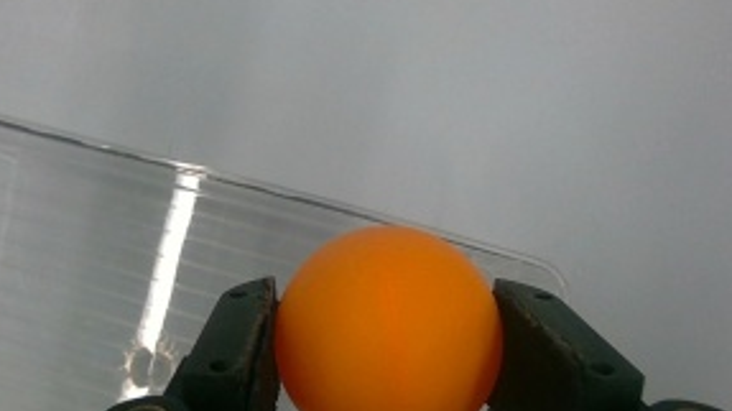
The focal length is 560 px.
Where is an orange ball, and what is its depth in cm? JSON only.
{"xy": [386, 312], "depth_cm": 7.9}
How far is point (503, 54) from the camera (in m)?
0.22
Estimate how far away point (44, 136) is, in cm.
24.0
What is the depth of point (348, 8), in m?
0.22
